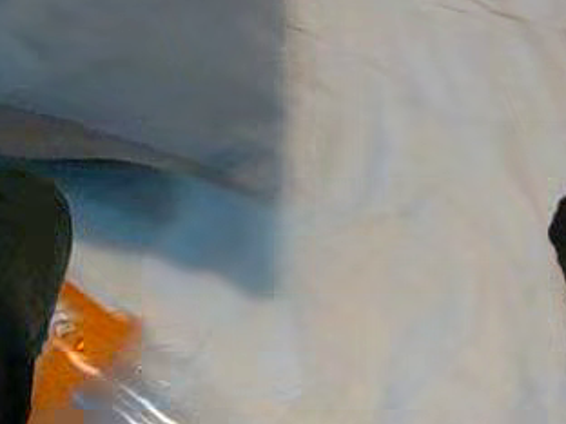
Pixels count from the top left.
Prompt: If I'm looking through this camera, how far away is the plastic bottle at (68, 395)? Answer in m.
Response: 0.222

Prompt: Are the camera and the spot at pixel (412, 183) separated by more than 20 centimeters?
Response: yep

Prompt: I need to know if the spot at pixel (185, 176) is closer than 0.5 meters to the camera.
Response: yep

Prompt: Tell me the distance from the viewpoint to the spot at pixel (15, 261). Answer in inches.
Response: 3.1

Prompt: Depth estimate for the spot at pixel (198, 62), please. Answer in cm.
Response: 26.2

